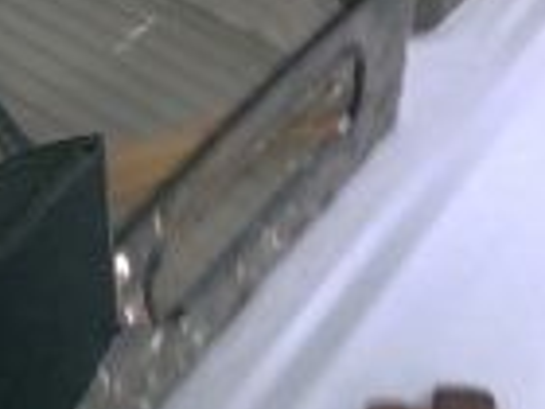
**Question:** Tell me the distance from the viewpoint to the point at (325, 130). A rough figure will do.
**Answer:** About 9 in.

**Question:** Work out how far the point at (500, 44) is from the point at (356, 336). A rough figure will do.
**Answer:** About 5 in.

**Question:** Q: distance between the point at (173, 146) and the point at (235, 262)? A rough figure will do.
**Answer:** About 2 in.

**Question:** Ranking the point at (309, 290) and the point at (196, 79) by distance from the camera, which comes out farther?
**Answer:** The point at (196, 79).

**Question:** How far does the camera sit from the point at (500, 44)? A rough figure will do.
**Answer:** About 12 in.

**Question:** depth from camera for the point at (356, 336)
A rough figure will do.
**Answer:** About 9 in.

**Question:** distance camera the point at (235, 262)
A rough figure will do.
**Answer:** About 9 in.

